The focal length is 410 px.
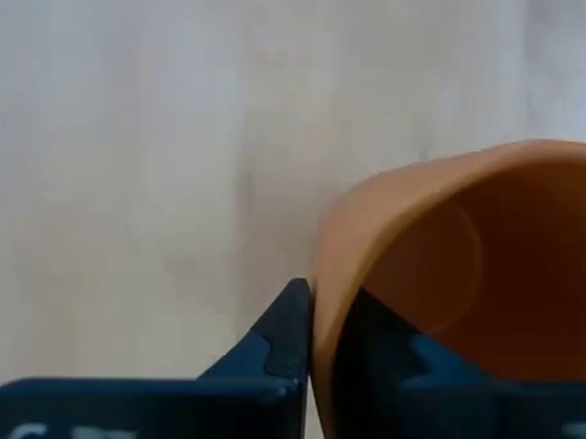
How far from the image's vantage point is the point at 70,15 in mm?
191

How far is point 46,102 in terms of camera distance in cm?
19.0

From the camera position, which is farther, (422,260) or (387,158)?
(387,158)

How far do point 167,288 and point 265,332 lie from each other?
136 mm

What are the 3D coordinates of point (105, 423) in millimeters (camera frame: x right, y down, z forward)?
(-16, 18, 35)

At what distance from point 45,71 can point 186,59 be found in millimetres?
67

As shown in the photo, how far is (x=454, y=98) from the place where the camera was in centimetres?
21.2

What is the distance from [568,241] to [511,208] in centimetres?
2.1

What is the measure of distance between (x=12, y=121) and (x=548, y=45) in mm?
270

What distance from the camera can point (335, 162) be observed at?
20.5 cm

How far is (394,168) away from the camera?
20.8 cm

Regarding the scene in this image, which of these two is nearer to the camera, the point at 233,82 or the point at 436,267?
the point at 436,267

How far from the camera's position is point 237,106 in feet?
0.656

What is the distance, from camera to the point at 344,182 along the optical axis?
0.206m

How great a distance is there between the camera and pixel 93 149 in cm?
19.3

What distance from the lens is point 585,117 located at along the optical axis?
22.0 centimetres

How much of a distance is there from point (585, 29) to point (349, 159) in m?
0.144

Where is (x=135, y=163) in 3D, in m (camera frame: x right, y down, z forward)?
(-0.075, -0.027, 0.195)

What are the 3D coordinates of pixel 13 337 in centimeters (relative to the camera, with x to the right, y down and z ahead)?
(-13.3, 5.6, 18.9)

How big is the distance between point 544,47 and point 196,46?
178mm

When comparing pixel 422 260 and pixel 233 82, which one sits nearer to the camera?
pixel 422 260
